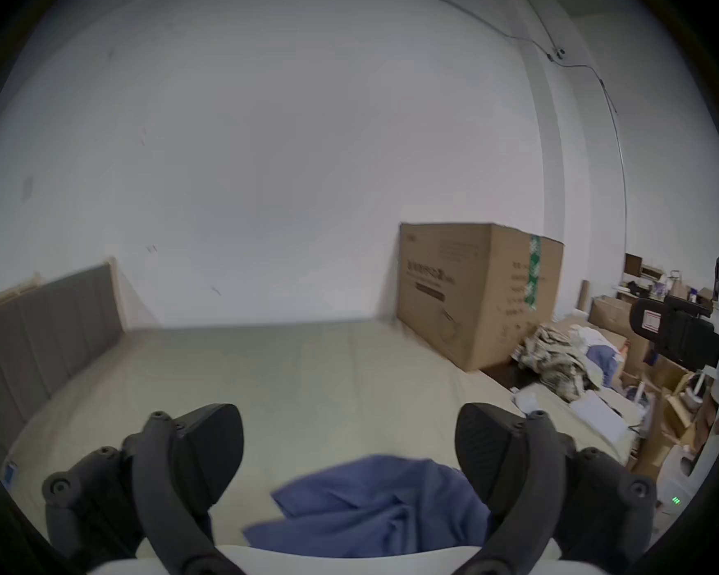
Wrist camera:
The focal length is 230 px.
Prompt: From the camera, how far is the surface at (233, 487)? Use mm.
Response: That's 272 mm.

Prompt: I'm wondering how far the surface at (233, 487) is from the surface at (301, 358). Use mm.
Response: I get 516 mm.

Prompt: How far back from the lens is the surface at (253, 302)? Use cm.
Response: Approximately 103.3 cm.

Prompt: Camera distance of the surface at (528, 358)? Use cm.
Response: Its depth is about 65.6 cm.

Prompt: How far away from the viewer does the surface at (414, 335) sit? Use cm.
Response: Around 102.3 cm.

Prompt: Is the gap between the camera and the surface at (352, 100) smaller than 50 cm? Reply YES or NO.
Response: NO

